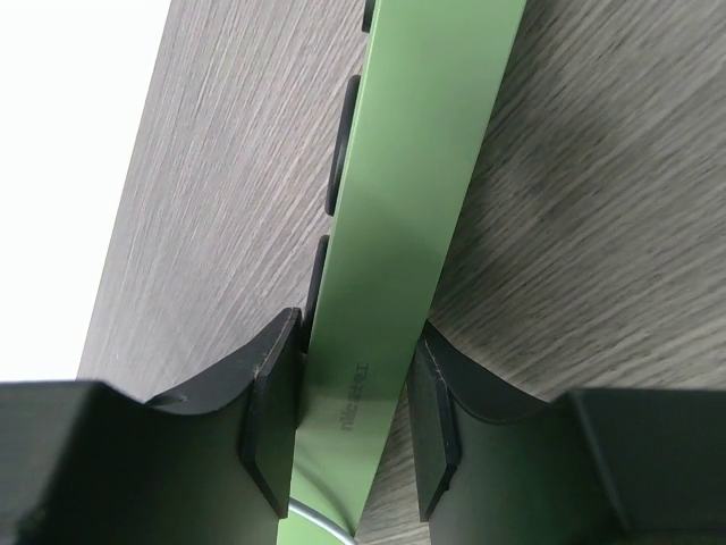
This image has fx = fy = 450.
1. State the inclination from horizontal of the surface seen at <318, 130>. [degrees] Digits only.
0
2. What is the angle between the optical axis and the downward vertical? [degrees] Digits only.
46
